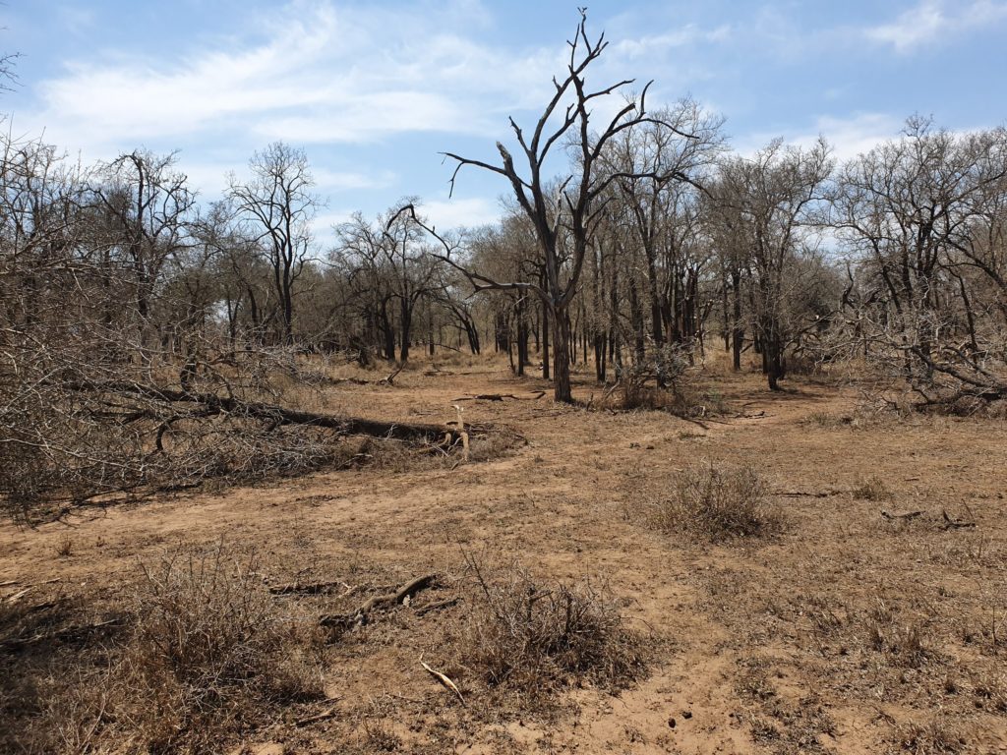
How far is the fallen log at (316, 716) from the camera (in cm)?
334.1
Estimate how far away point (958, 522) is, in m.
6.00
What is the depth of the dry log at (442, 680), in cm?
362.9
